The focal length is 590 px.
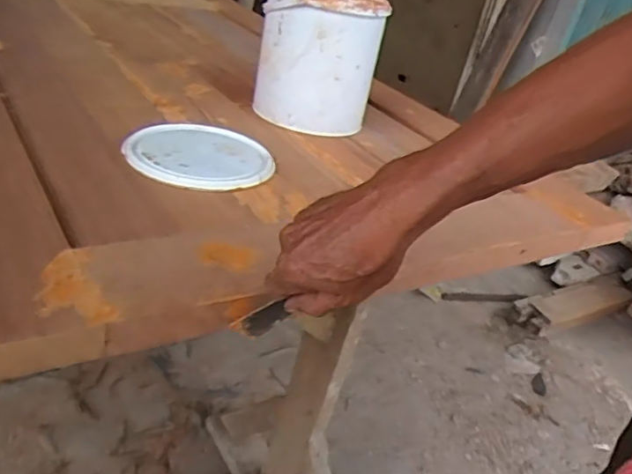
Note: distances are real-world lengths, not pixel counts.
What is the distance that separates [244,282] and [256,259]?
0.037 m

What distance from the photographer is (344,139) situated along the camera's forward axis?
894 mm

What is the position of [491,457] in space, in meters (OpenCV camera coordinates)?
(0.455, 0.573, 1.500)

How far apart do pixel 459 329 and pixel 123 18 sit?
4.505 ft

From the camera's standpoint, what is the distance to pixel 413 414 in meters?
1.587

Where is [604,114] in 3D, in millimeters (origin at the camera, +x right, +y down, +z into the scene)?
(180, -76, 367)

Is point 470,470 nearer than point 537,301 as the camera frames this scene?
Yes

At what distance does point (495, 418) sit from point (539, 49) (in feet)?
4.082

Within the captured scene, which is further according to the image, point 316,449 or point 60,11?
point 60,11

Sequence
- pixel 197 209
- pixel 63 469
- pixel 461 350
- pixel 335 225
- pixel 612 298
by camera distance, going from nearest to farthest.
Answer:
1. pixel 335 225
2. pixel 197 209
3. pixel 63 469
4. pixel 461 350
5. pixel 612 298

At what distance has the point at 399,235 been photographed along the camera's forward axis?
0.394 metres

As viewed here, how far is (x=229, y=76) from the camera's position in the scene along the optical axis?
1077 millimetres

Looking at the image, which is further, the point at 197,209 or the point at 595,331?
the point at 595,331

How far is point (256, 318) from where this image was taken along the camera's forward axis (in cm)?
49.0

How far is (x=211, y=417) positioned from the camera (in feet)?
4.644

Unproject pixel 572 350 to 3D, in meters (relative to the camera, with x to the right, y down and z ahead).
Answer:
(0.850, 0.375, 1.924)

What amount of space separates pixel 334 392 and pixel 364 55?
1.839 ft

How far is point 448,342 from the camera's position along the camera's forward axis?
6.276 ft

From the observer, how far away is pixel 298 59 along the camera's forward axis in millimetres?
819

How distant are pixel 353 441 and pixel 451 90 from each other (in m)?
1.581

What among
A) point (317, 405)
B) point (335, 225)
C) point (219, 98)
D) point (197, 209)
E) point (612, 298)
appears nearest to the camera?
point (335, 225)

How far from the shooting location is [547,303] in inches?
79.31

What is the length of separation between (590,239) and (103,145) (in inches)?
24.75
